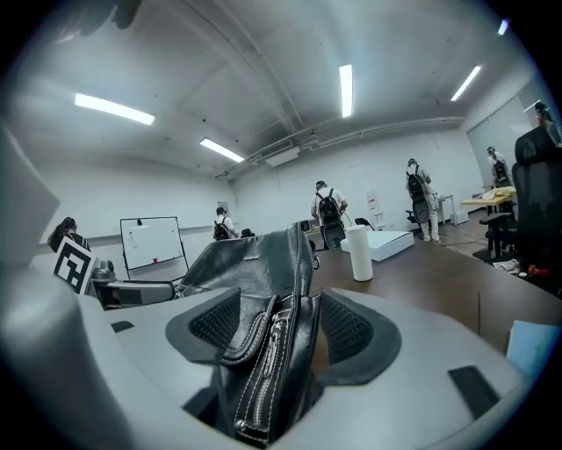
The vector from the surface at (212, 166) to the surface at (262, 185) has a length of 1.65 m.
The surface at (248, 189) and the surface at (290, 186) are 1.54 m apart.
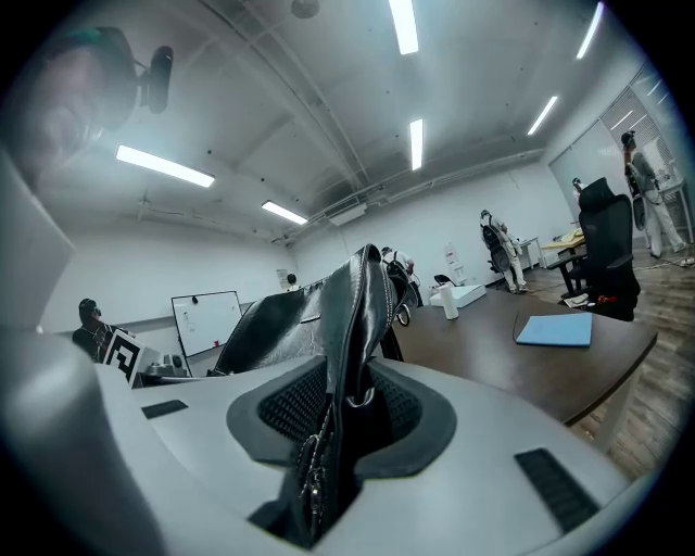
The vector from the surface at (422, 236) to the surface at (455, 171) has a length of 1.73 m.
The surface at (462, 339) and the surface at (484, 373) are 0.23 m apart.
